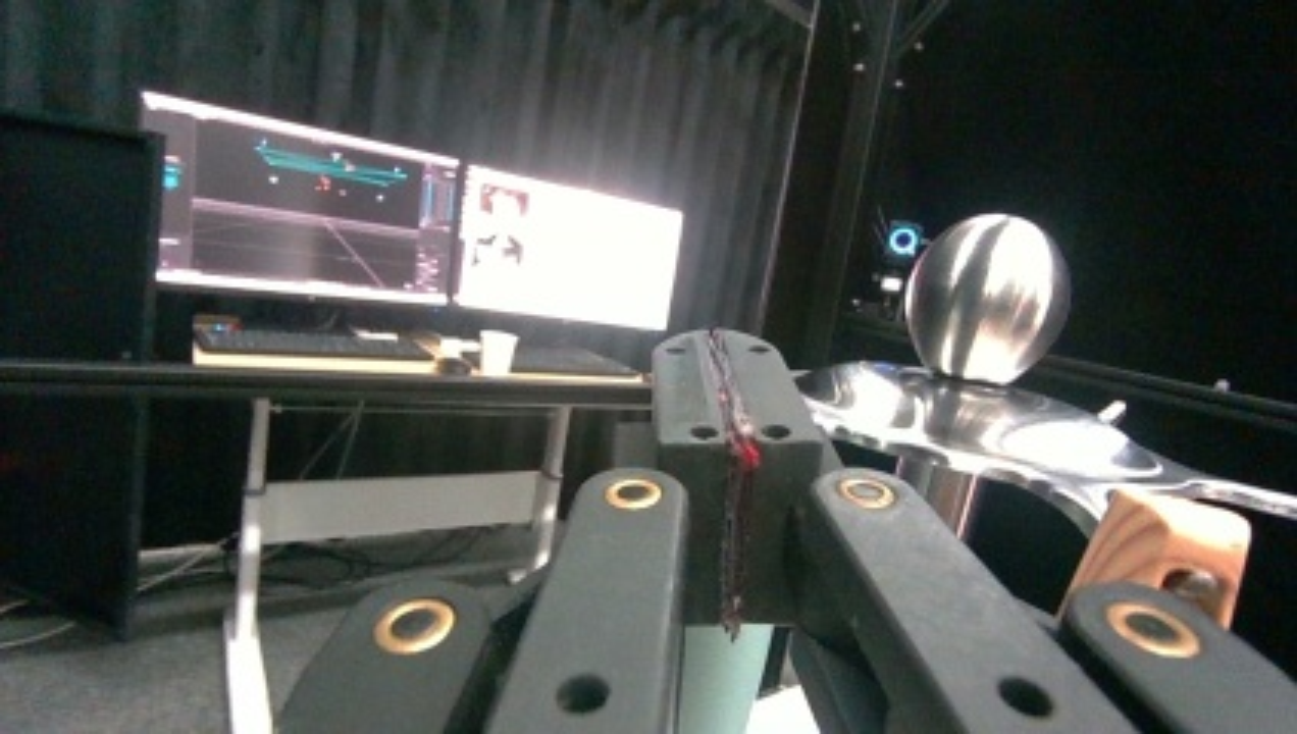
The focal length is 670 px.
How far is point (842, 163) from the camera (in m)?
1.53
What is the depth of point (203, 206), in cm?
127.3
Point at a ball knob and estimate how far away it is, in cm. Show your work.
Location: (989, 298)
Edges: (968, 376), (1008, 216)
Size in pixels = √((1008 − 968)² + (376 − 216)²) = 165 px
Real size ≈ 3.4 cm
Depth = focal length × real size / size in pixels = 670 × 3.4 / 165 = 13.8 cm
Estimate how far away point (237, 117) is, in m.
1.27
